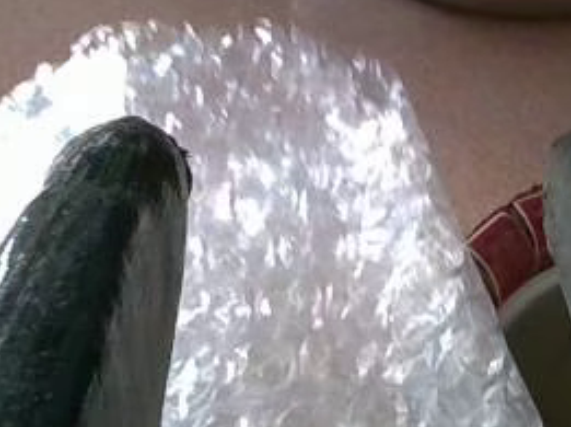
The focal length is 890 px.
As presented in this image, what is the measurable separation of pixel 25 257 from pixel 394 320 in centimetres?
9.0

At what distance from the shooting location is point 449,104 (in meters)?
0.264

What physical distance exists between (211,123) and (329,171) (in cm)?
2.8

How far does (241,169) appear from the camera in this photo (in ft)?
0.577

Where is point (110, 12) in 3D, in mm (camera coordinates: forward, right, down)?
(282, -58, -66)

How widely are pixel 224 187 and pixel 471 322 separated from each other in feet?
0.180

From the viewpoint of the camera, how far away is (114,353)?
0.228 ft

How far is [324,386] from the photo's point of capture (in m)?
0.144

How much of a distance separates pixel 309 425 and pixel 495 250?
0.321 feet

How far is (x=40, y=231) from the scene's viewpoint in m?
0.075

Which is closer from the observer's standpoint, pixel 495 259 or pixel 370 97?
pixel 370 97

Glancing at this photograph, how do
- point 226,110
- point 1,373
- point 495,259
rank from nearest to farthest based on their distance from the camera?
point 1,373 → point 226,110 → point 495,259

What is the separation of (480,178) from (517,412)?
4.36 inches

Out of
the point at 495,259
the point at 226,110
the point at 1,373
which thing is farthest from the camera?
the point at 495,259

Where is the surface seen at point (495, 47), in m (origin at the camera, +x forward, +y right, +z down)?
(0.287, 0.070, -0.057)

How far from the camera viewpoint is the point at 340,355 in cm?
14.7

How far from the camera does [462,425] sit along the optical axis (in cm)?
13.9

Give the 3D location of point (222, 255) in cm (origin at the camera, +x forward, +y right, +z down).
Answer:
(16.3, -1.2, 0.7)

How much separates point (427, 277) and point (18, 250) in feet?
0.318

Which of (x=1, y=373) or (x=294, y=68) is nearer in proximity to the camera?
(x=1, y=373)

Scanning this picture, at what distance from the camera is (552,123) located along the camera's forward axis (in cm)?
26.3

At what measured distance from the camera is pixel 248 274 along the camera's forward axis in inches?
6.28
